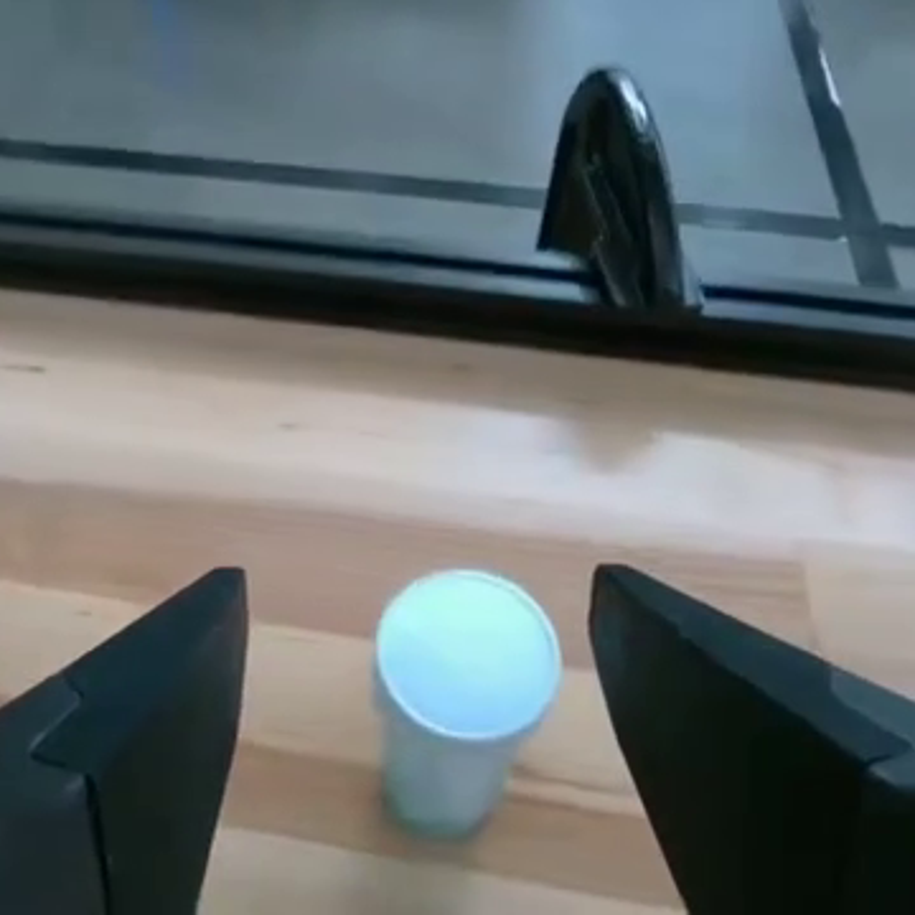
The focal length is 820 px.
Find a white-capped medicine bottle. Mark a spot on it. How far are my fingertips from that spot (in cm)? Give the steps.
Where the fingertips would meet: pixel (432, 597), depth ≈ 10.9 cm
White-capped medicine bottle: pixel (463, 700), depth ≈ 11.0 cm
Forward = object depth - fingertip depth = 11.0 - 10.9 = 0.1 cm
Right of the fingertips ≈ 0.4 cm
Down from the fingertips ≈ 1.4 cm
Straight-line distance = √(forward² + right² + down²) = √(0.1² + 0.4² + 1.4²) = 1.5 cm
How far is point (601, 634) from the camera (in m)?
0.101
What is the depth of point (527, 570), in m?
0.190
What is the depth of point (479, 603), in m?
0.119
